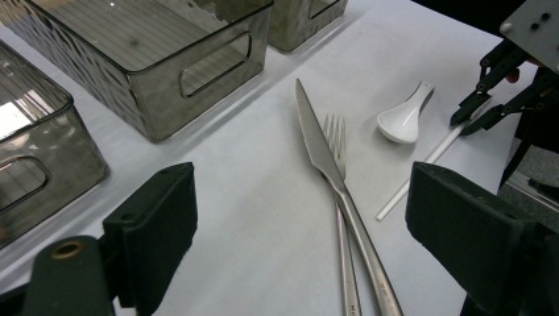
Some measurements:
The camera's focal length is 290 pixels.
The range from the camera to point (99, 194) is 21.3 centimetres.
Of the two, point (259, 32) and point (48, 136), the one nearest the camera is point (48, 136).
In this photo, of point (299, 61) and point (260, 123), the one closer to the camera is point (260, 123).
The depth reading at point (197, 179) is 23.2 centimetres.
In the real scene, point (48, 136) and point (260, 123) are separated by 16.2 centimetres, point to point.
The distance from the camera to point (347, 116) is 29.6 centimetres.
